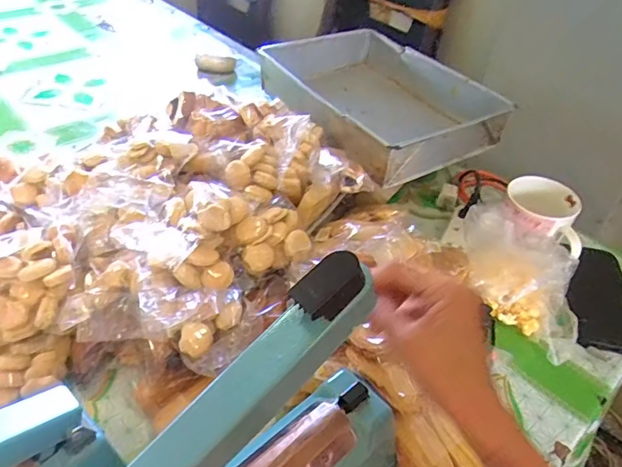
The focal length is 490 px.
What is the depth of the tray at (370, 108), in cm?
76.7
